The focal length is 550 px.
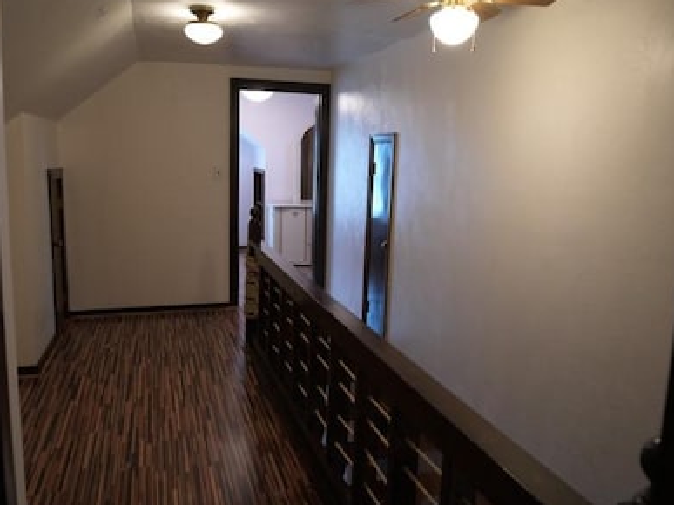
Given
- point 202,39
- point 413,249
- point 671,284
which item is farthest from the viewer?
point 413,249

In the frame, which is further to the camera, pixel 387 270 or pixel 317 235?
pixel 317 235

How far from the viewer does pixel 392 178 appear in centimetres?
449

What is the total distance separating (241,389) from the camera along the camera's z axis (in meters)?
3.84

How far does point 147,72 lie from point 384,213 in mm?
2673

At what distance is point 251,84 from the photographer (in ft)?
18.3

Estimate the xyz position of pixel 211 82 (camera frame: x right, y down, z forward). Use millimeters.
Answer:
(-1256, -1700, 5423)

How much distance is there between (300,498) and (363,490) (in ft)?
1.56

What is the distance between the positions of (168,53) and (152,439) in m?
3.37

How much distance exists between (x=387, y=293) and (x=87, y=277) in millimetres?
2963

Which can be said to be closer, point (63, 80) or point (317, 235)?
point (63, 80)

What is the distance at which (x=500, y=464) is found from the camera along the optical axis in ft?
4.22

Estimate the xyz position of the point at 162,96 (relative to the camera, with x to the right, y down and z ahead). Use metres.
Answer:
(-1.70, -1.52, 5.28)

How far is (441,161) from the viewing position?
12.3 feet

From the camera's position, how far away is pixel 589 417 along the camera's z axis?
252cm

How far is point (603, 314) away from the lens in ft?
8.03

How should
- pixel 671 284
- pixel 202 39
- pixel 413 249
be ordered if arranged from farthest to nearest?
pixel 413 249
pixel 202 39
pixel 671 284

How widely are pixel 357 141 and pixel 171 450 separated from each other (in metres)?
3.27

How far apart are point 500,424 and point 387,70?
9.43 ft

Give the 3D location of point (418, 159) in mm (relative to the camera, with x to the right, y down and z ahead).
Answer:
(600, -688, 4059)

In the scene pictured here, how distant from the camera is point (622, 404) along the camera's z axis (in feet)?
7.68

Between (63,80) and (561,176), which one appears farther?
(63,80)

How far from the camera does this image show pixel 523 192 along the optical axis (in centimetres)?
294
